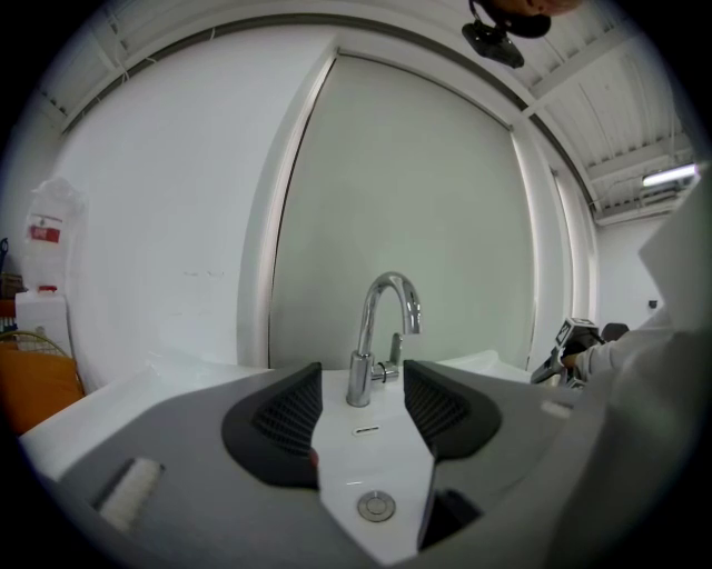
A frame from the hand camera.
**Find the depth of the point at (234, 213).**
29.8 centimetres

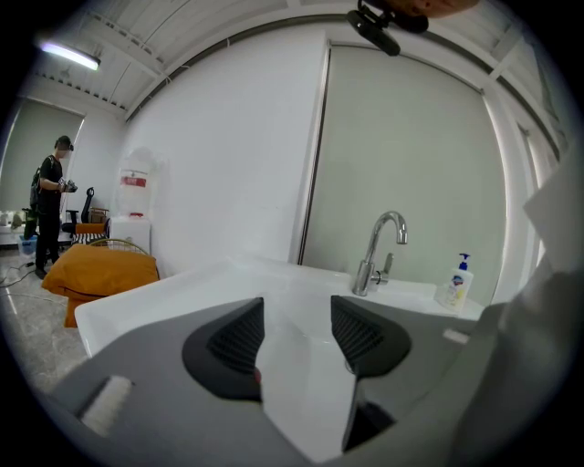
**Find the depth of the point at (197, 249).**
59.1 centimetres

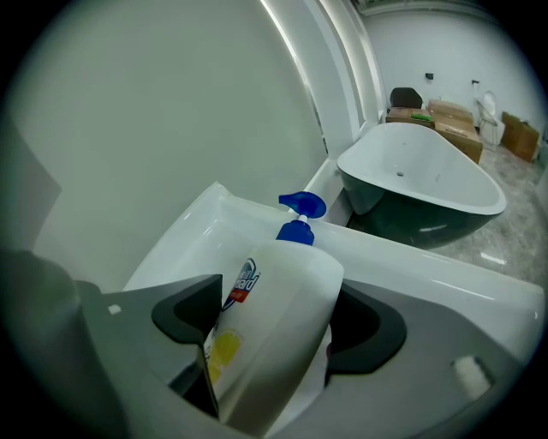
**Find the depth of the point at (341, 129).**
63.9 centimetres

